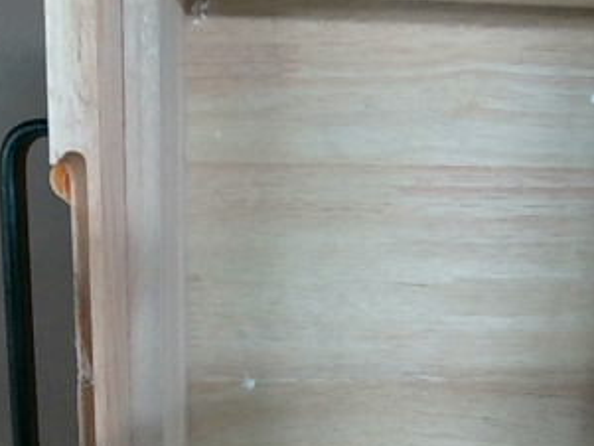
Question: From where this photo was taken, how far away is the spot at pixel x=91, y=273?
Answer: Roughly 27.2 cm.

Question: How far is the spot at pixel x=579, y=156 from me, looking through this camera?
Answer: Roughly 35.5 cm.

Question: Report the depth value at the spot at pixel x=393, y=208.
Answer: Roughly 35.8 cm.

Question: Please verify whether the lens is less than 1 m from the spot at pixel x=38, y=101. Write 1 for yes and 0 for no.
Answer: 1

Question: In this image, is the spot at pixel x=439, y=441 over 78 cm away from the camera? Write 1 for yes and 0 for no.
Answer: 0

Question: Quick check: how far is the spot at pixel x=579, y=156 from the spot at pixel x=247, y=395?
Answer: Roughly 19.4 cm.

